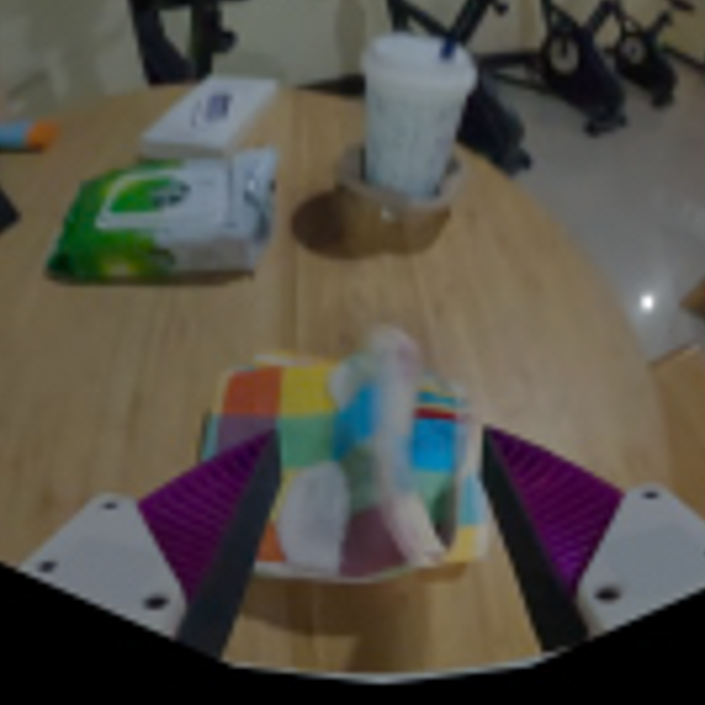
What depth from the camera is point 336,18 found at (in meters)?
1.897

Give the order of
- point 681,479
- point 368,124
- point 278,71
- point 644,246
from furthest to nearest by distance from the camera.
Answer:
point 278,71 > point 644,246 > point 681,479 > point 368,124

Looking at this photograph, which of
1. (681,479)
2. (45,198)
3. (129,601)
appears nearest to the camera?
(129,601)

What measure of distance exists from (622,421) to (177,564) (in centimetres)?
30.4

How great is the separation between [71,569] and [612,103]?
300.2 centimetres

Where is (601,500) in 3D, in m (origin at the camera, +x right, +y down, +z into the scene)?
(0.064, 0.043, 0.107)

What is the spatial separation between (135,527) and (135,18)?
1.546 m

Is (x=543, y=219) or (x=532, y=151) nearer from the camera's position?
(x=543, y=219)

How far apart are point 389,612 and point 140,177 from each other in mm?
378

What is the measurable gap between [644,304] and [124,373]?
1.735 m

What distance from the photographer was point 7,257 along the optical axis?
0.347 m

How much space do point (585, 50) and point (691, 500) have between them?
2.590 meters

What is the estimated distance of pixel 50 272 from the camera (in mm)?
340

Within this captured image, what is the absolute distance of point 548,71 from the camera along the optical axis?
7.832 feet

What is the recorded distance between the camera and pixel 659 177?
207.5 centimetres

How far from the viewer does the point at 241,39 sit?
173.3 centimetres

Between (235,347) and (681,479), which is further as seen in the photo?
(681,479)

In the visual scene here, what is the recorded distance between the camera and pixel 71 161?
44.2cm

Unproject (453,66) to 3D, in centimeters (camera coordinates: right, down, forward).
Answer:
(7.3, -20.6, 28.6)

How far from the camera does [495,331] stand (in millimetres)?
335

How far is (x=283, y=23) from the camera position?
178.2 centimetres

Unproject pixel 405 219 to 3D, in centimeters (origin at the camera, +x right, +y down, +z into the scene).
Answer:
(4.4, -11.0, 37.6)
